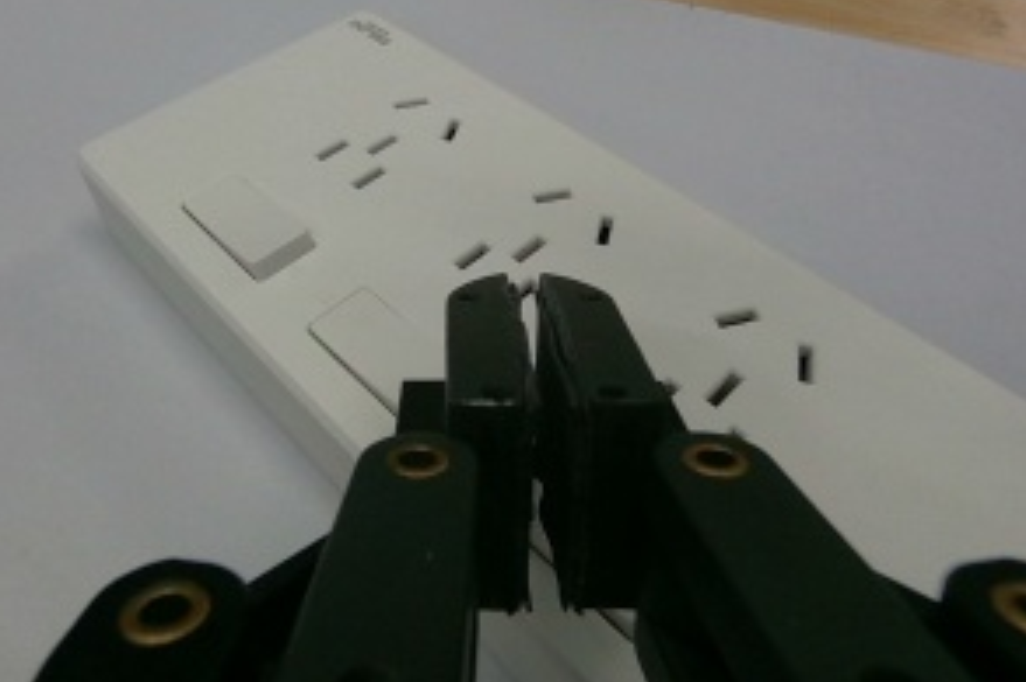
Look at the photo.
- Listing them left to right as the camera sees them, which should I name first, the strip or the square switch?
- The square switch
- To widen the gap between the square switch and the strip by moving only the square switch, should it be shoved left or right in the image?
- Left
